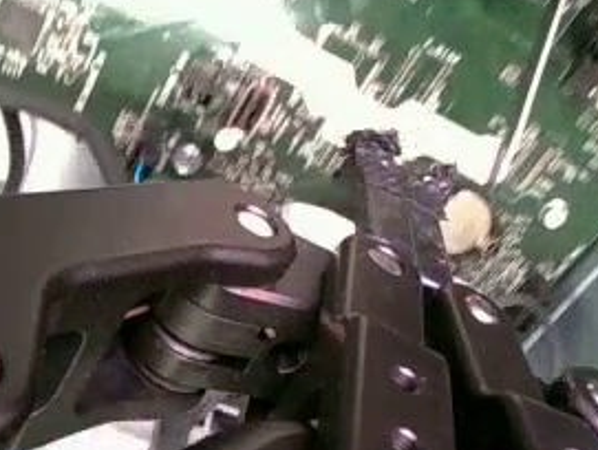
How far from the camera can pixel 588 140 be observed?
0.753 feet

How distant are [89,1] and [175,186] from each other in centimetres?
11.5

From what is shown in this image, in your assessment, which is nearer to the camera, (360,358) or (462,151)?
(360,358)

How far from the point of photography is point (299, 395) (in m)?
0.104

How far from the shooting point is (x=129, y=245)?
3.82 inches

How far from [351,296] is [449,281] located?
27 mm

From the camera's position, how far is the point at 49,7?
214 mm

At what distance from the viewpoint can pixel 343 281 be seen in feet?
0.378

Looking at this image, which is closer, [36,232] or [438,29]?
[36,232]

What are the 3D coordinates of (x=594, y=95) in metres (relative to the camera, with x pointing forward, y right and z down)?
(0.223, 0.075, -0.033)

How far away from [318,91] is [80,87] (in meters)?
0.060

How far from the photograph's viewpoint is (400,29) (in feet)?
0.704

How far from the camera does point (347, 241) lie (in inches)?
4.95

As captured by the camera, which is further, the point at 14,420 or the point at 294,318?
the point at 294,318

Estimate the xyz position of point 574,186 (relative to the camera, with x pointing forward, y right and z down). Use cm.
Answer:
(23.7, 7.5, -1.0)

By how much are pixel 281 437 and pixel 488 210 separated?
6.35 inches

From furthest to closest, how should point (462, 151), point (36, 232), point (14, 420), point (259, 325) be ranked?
point (462, 151) > point (259, 325) > point (36, 232) > point (14, 420)

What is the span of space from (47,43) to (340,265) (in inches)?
5.10

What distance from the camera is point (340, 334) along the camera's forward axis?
0.326 feet

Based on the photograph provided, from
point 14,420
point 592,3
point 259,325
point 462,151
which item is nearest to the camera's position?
point 14,420

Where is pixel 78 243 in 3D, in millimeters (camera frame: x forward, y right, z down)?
(93, -23, 2)

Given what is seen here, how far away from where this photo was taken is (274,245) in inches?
4.58

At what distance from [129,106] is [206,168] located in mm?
26
